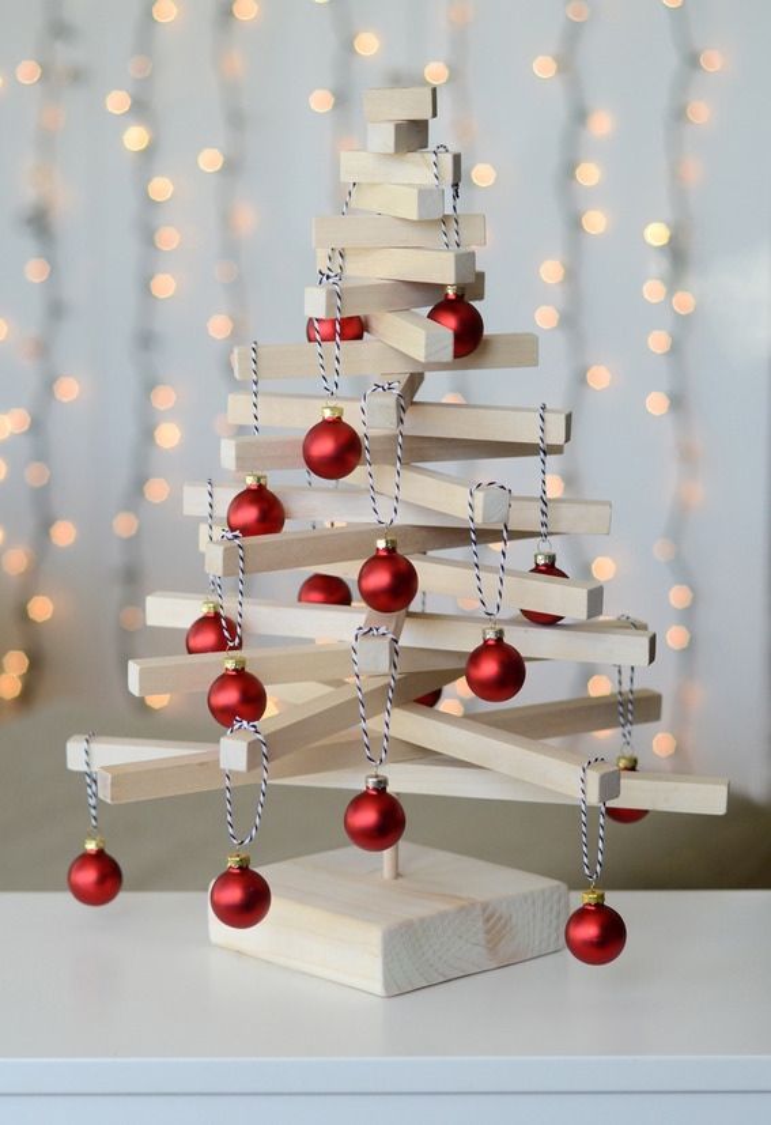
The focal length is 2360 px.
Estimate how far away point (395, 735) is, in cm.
111.9
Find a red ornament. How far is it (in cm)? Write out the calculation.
Location: (374, 816)
Endpoints: (373, 850), (377, 774)
Span in pixels = sqrt((377 - 373)^2 + (850 - 774)^2) = 76 px
True span: about 3.4 cm
Depth = focal length * true span / span in pixels = 2360 * 3.4 / 76 = 105.6 cm
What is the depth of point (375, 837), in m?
1.046
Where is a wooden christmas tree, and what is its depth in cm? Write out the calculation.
Location: (388, 638)
Endpoints: (381, 94), (395, 992)
Span in pixels = sqrt((395 - 381)^2 + (992 - 94)^2) = 898 px
True span: about 41.6 cm
Depth = focal length * true span / span in pixels = 2360 * 41.6 / 898 = 109.3 cm
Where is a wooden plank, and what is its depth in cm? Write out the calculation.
Location: (381, 359)
Endpoints: (234, 365), (536, 351)
Span in pixels = sqrt((536 - 234)^2 + (365 - 351)^2) = 302 px
True span: about 14.0 cm
Depth = focal length * true span / span in pixels = 2360 * 14.0 / 302 = 109.4 cm
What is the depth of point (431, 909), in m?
1.073
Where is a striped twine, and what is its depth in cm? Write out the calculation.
Location: (362, 694)
Endpoints: (374, 626), (375, 771)
Span in pixels = sqrt((375 - 374)^2 + (771 - 626)^2) = 145 px
True span: about 6.5 cm
Depth = focal length * true span / span in pixels = 2360 * 6.5 / 145 = 105.8 cm
